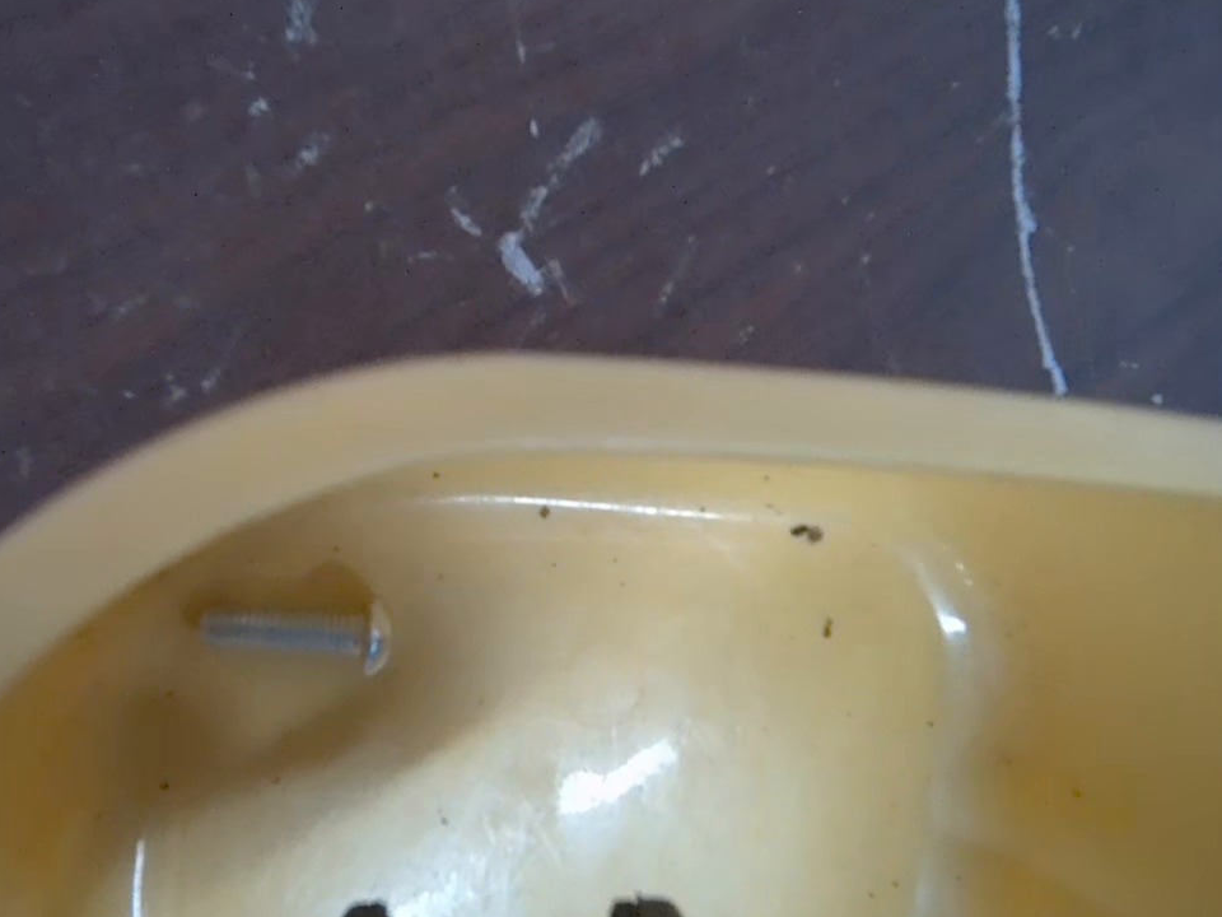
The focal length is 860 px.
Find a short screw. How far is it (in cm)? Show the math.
Position in the image: (234, 627)
Edge pixels: (215, 646), (389, 638)
Size in the image = sqrt((389 - 215)**2 + (646 - 638)**2) = 174 px
Actual size ~ 2.2 cm
Distance = focal length * actual size / size in the image = 860 * 2.2 / 174 = 10.9 cm
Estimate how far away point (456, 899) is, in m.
0.122
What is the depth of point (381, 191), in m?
0.112
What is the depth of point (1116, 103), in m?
0.142
